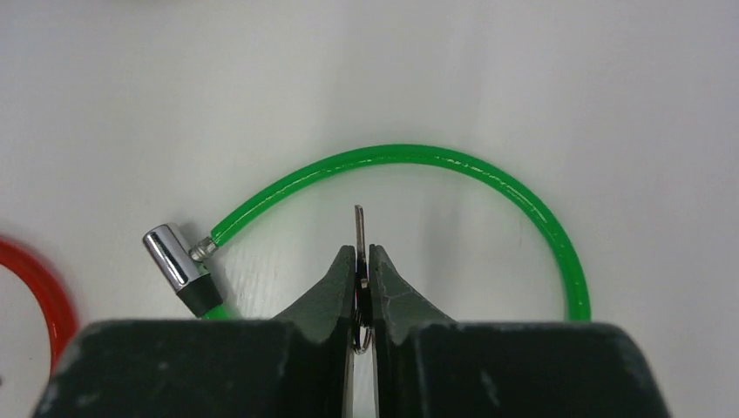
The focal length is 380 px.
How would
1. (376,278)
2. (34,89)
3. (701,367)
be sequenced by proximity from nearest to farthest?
(376,278), (701,367), (34,89)

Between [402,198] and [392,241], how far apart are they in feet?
0.09

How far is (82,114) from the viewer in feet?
0.85

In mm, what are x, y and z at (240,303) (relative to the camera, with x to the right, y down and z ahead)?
(-80, 59, 236)

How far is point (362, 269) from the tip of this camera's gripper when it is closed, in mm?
33

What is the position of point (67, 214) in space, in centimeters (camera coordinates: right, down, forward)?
(-20.1, 0.3, 25.0)

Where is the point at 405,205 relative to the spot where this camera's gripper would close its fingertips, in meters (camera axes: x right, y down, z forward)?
(0.026, -0.020, 0.089)

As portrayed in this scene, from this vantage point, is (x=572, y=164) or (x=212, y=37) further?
(x=212, y=37)

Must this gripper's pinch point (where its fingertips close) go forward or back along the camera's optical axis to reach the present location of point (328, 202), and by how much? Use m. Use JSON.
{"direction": "forward", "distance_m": 0.092}

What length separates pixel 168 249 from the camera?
8.92 inches

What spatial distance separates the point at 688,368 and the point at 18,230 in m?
0.43

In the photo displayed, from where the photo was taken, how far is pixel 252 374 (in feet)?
0.10

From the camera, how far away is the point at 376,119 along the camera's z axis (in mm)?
247

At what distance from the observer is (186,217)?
0.24 m

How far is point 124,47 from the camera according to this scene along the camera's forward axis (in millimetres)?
264

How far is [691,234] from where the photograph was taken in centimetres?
22.8

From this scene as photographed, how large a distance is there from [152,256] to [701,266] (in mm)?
332

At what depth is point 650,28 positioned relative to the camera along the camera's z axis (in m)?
0.25

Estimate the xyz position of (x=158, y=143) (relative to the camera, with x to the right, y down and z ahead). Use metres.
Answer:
(-0.141, -0.045, 0.253)

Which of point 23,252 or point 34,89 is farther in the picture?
point 34,89

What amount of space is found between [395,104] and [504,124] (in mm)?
72

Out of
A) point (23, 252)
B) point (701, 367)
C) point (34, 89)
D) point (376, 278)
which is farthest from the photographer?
point (34, 89)

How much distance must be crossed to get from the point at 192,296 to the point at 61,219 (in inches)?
4.50

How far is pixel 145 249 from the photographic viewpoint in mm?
244

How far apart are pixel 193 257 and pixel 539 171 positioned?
222 millimetres

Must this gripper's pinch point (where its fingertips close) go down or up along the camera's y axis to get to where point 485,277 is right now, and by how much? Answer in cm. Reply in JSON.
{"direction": "down", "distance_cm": 2.4}
